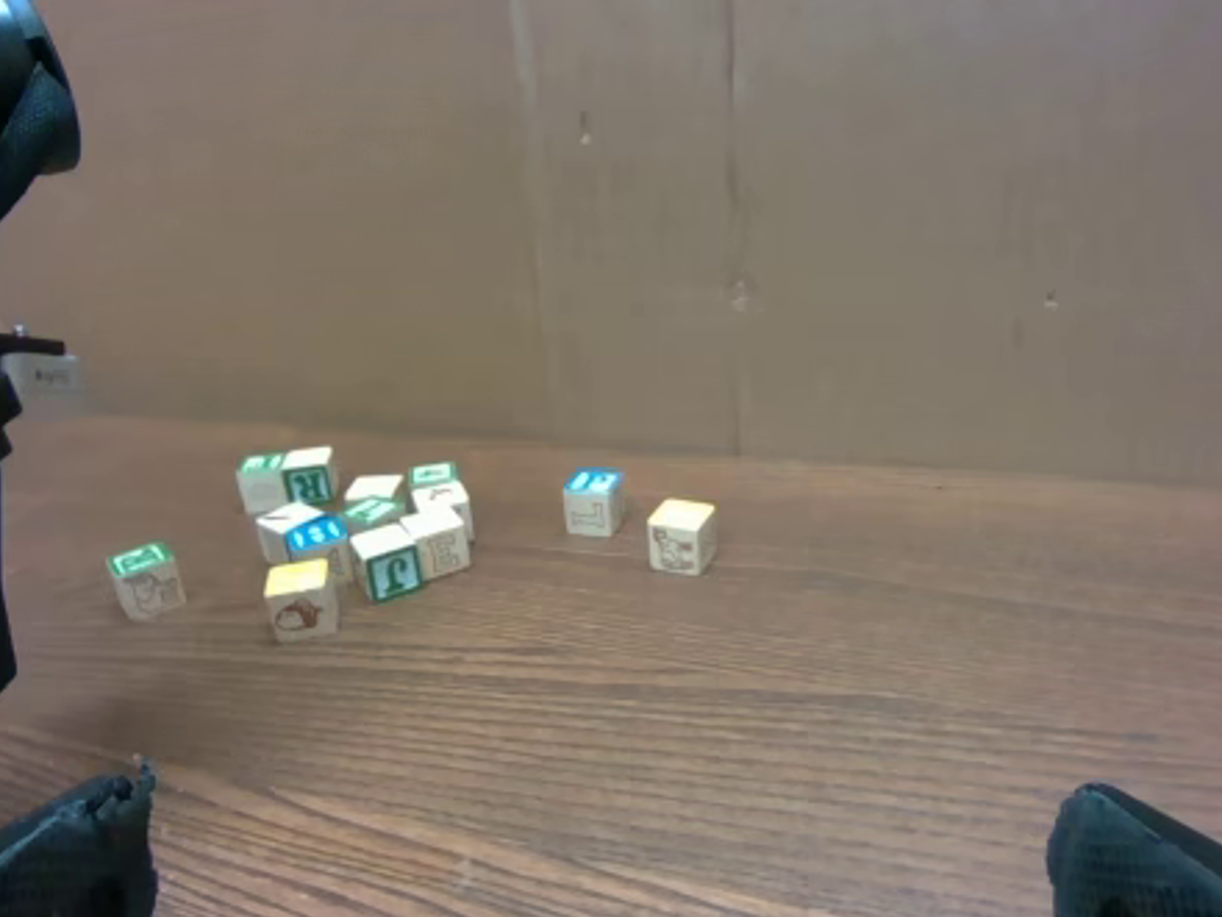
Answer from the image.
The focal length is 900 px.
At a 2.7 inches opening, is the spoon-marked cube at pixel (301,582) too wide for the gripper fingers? No.
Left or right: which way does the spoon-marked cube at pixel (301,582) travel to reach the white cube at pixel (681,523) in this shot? Right.
